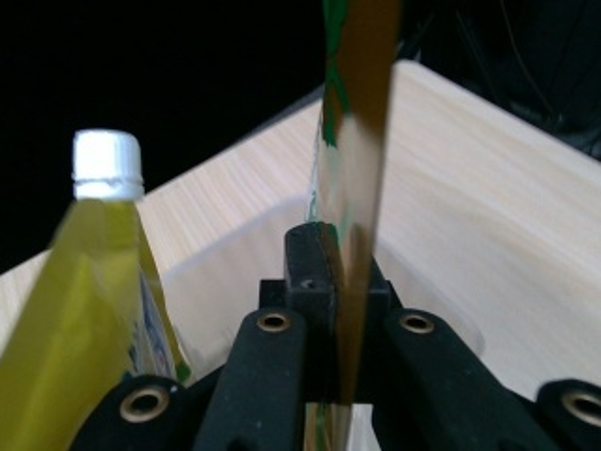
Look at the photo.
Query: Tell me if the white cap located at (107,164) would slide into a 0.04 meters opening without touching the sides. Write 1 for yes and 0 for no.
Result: 1
